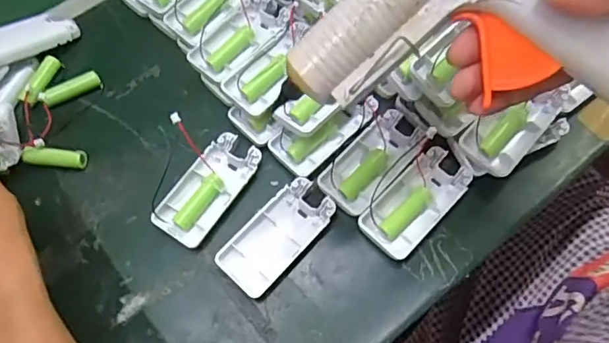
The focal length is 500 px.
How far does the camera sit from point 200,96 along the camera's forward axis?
44.7cm

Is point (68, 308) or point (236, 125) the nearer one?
point (68, 308)

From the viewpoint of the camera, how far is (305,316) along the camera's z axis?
0.369 meters

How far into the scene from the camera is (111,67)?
0.459 meters

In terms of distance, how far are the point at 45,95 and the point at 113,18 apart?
4.14 inches

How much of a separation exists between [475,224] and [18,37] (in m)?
0.417

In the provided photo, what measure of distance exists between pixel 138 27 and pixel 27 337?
31.3cm

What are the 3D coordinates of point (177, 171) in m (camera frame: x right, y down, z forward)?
(-0.105, 0.000, 0.415)

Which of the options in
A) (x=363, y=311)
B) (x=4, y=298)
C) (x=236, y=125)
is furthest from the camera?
(x=236, y=125)

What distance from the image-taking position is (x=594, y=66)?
0.793 ft

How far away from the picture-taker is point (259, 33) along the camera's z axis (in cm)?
45.8

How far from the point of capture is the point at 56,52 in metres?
0.456

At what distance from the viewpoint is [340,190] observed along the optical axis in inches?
15.65

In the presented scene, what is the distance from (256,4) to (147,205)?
0.203 metres

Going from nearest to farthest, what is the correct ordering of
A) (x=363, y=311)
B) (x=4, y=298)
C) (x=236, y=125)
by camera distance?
(x=4, y=298) < (x=363, y=311) < (x=236, y=125)

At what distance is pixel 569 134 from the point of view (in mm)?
407

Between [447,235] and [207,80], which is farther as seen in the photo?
[207,80]

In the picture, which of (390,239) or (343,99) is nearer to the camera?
(343,99)

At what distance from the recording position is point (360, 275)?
382 millimetres

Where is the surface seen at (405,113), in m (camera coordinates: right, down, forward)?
(0.084, -0.048, 0.421)

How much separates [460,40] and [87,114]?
32.6 cm

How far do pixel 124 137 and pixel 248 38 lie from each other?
13.7 cm

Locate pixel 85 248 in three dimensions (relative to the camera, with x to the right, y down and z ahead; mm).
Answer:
(-171, 60, 393)
